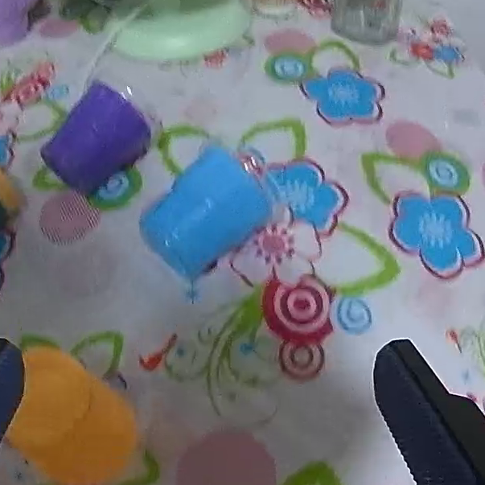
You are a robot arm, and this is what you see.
> The gripper's maximum opening is 6 in. Is the purple cup at pixel [105, 135] narrow enough to go between the fingers? (yes/no)
yes
> What horizontal direction, left or right, takes the blue cup at pixel [217, 203] to the purple cup at pixel [105, 135] in this picture?
left
